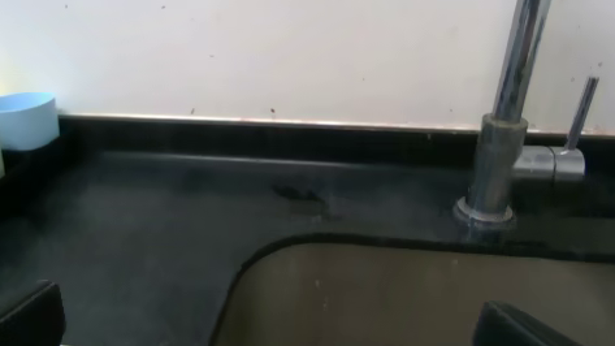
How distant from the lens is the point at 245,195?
17.26 inches

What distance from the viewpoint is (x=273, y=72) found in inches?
18.99

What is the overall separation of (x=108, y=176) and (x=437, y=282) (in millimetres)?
362

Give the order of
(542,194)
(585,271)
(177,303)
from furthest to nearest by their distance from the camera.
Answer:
(542,194) → (585,271) → (177,303)

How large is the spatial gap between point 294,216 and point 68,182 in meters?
0.263

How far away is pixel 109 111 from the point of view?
0.517m

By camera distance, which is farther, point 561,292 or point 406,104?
point 406,104

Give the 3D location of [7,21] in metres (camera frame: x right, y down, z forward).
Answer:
(-0.361, -0.182, 0.474)

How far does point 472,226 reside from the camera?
39.8 cm

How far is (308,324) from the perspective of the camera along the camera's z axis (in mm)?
366

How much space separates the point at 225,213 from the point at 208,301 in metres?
0.113

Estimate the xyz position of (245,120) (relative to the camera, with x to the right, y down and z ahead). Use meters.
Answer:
(-0.076, -0.063, 0.508)

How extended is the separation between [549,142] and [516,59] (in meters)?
0.163

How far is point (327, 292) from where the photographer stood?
0.371 meters

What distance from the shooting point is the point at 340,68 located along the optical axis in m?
0.477

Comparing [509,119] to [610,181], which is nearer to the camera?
[509,119]

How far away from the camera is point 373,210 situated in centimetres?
41.7
